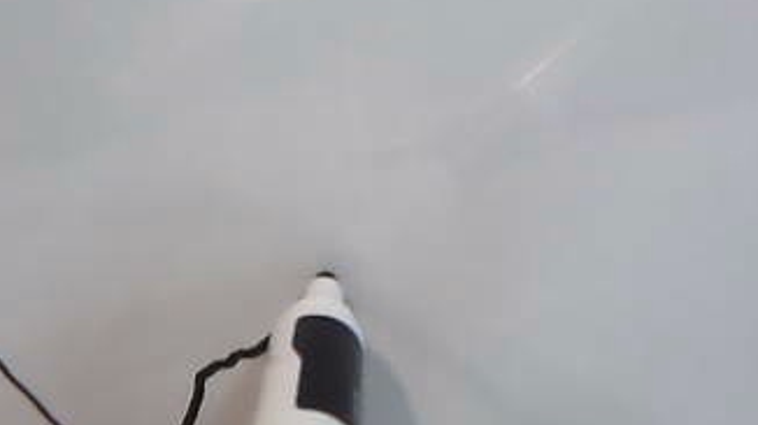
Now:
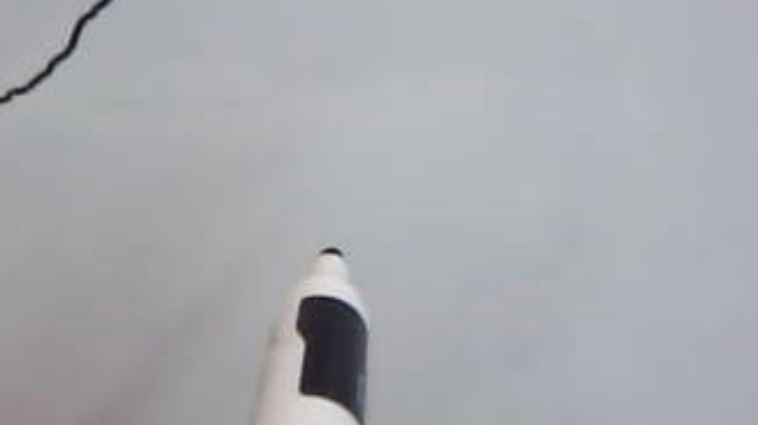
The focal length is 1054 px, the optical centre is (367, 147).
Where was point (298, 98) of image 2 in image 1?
[710, 402]
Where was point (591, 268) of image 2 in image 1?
out of view
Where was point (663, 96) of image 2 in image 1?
out of view
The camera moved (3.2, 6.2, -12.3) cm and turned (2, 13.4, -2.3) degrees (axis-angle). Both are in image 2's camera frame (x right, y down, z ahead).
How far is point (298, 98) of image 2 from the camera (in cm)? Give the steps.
Match in image 1: (710, 402)
Lens distortion: small
With the camera's turn undone = (710, 402) rotated by (-2, -13.4, 2.3) degrees = (444, 437)
Disparity in y = 437 - 98 = 339 px
Pixels from centre = 437 - 147 = 290 px
Depth = (focal length × move down - pixels from centre × move ahead) / disparity = (1054 × 6.2 - 290 × (-12.3)) / 339 = (6534.8 - (-3567)) / 339 = 10101.8 / 339 = 29.8 cm
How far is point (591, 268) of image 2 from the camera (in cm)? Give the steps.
Match in image 1: out of view, so can't triangulate
Depth ≈ 30.4 cm
